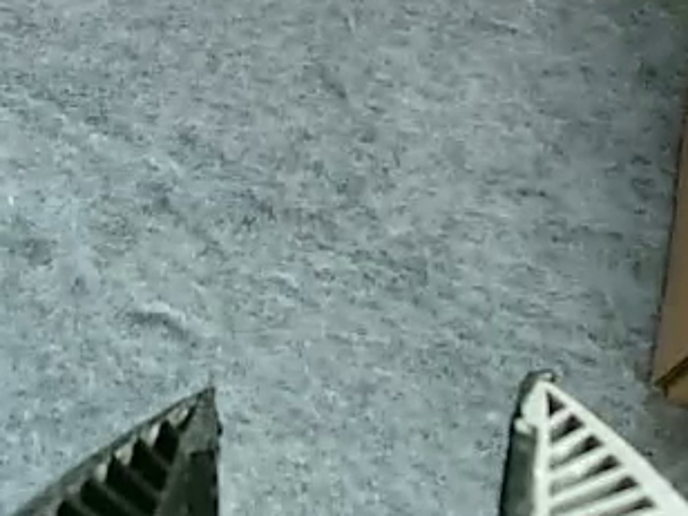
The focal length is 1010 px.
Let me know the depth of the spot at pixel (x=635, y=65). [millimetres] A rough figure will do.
Roughly 266 millimeters
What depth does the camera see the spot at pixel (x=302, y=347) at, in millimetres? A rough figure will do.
Roughly 202 millimeters
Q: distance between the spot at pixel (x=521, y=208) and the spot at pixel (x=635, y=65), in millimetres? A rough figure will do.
Roughly 61 millimeters
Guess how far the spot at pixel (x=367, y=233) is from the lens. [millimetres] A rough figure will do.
Roughly 220 millimeters
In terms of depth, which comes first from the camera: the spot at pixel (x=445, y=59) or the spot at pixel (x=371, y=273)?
The spot at pixel (x=371, y=273)
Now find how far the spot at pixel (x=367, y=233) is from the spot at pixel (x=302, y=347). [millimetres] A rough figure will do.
Roughly 32 millimeters
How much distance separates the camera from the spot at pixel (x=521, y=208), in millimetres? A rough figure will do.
Roughly 233 millimeters
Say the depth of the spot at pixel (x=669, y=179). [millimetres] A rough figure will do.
Roughly 249 millimeters
